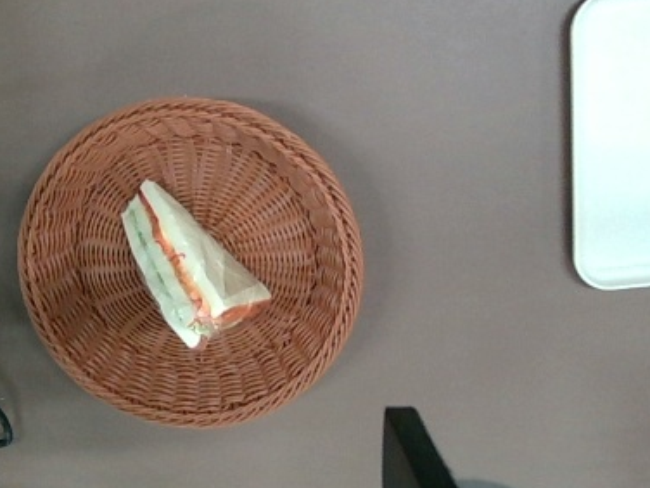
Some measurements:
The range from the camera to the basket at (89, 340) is 60.6cm.
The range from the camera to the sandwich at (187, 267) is 52.1cm.
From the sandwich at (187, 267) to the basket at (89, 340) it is 15.2cm.
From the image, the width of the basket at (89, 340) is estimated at 29.2cm.
